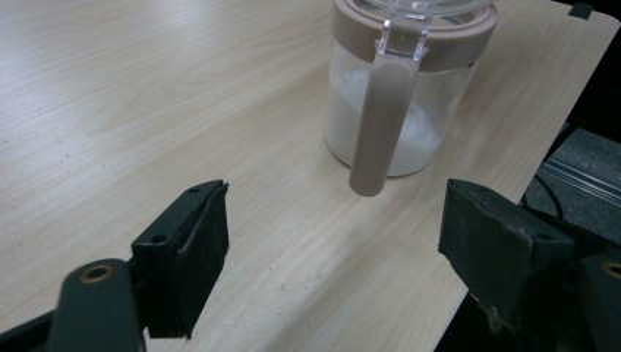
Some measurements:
Estimate the distance between the camera and the long beige handle at pixel (393, 74).
Options: 0.12 m | 0.42 m | 0.18 m | 0.28 m
Answer:
0.12 m
